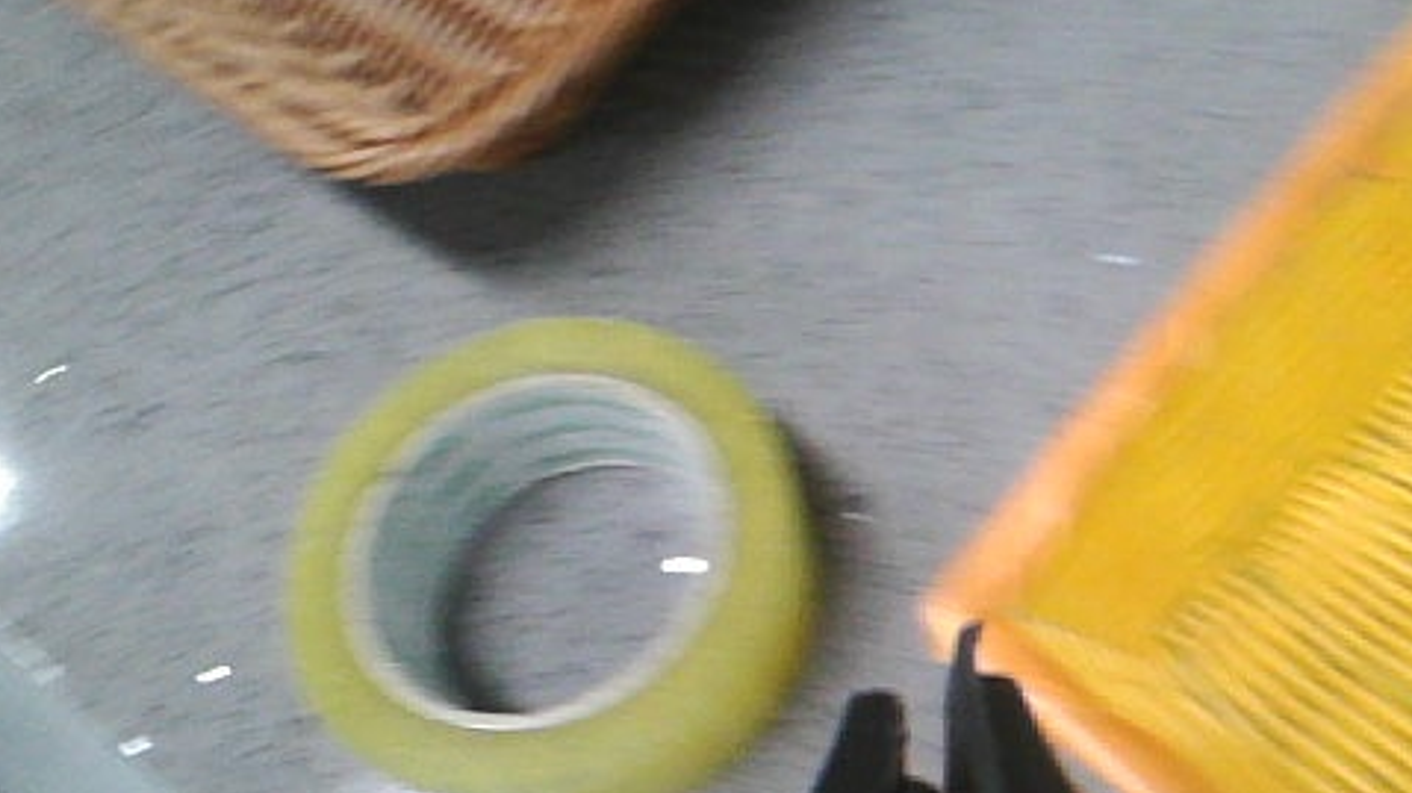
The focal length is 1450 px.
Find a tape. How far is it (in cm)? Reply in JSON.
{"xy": [543, 399], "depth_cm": 33.9}
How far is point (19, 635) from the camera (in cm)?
36.6
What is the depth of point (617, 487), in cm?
37.4
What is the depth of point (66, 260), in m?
0.411
